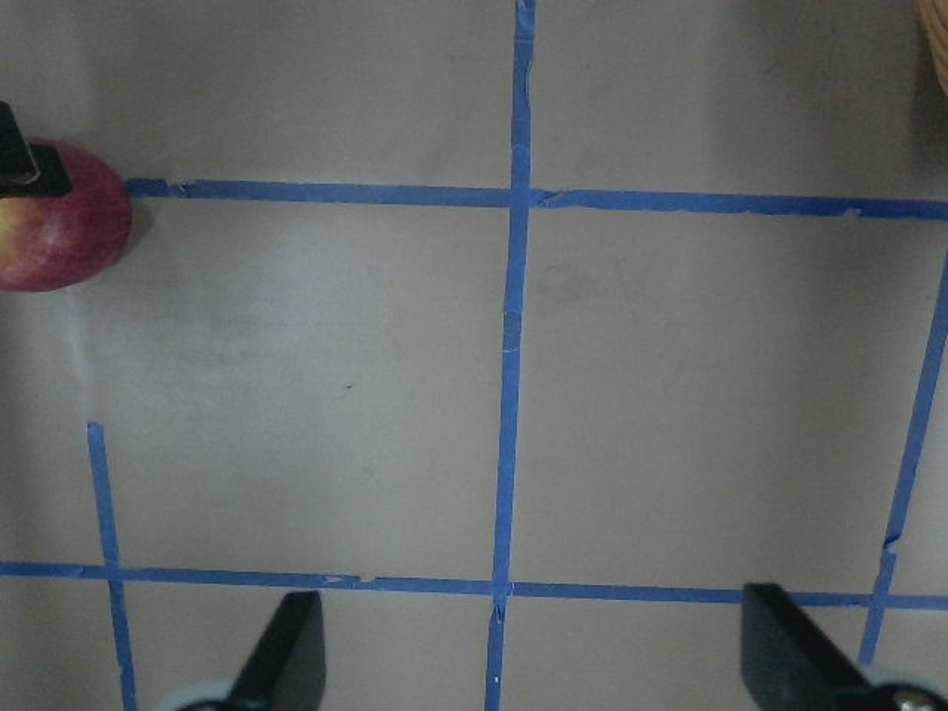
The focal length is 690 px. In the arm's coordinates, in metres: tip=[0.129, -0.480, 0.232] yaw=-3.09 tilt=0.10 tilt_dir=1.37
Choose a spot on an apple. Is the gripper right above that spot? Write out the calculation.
Apple: at (57, 240)
Going straight down, the gripper lands at: (509, 369)
Offset right in the picture ≈ -0.209 m
Offset up in the picture ≈ 0.080 m
Picture right, in the arm's axes = (cos(yaw), sin(yaw)) = (cos(-3.09), sin(-3.09)) = (-0.999, -0.052)
Picture up, in the arm's axes = (-sin(yaw), cos(yaw)) = (0.052, -0.999)
Move = offset right * picture right + offset up * picture up = -0.209 * (-0.999, -0.052) + 0.080 * (0.052, -0.999) = (0.213, -0.069) m
Target = tip + move = (0.129, -0.480) + (0.213, -0.069) = (0.342, -0.549) m
Distance to move = sqrt(0.213^2 + (-0.069)^2) = 0.224 m
Lined up (within 0.02 m)? 0.224 >= 0.02, so no
